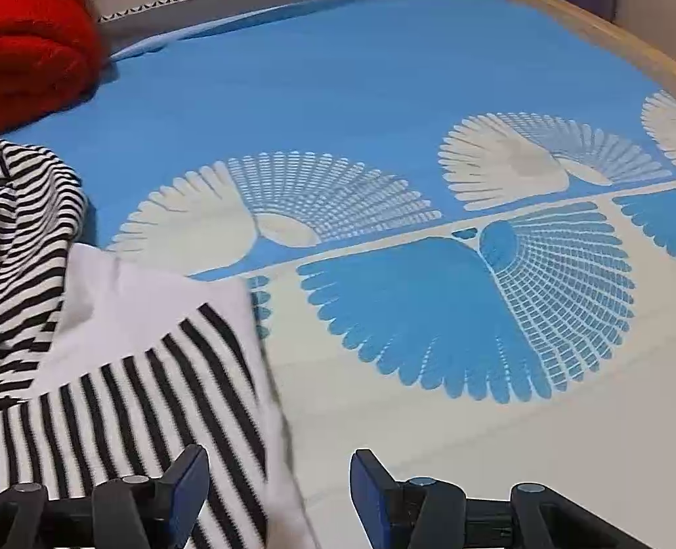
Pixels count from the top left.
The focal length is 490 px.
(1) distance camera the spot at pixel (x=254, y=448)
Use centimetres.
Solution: 24.7 cm
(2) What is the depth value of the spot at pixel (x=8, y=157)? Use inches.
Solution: 17.1 in
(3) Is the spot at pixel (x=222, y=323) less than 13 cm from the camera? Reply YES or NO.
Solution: NO
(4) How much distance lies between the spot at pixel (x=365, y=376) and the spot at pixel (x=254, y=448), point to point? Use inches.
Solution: 3.1 in
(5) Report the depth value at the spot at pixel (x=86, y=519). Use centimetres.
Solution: 7.4 cm
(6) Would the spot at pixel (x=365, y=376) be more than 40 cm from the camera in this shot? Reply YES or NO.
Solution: NO
